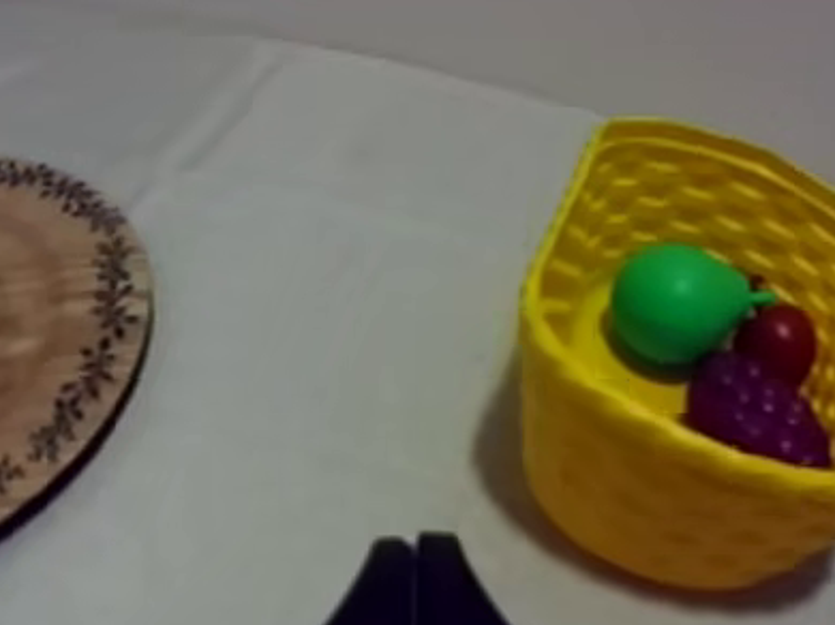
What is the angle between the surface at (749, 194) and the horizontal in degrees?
About 85°.
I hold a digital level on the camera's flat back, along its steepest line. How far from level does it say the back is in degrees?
About 47°.
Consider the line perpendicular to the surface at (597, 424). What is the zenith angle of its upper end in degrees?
About 81°.
